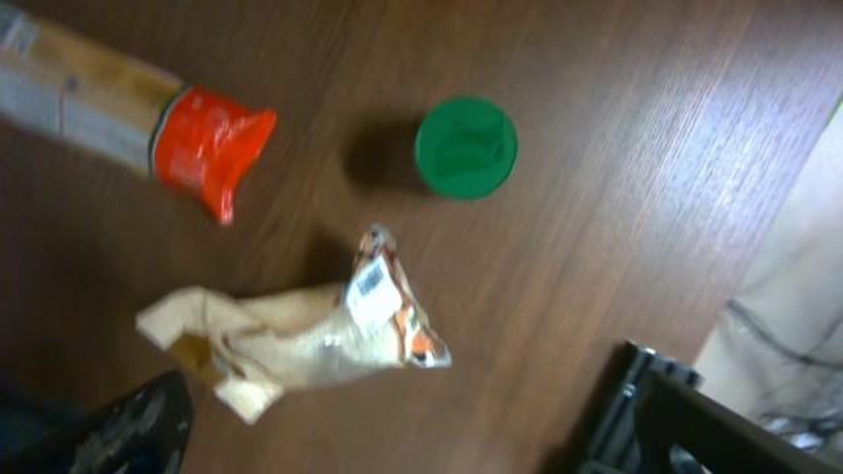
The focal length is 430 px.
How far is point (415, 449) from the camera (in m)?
0.391
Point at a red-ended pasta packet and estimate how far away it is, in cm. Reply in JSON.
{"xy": [212, 136], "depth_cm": 32.9}
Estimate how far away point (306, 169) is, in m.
0.363
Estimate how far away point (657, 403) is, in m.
0.082
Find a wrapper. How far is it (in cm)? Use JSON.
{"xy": [308, 337], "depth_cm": 29.8}
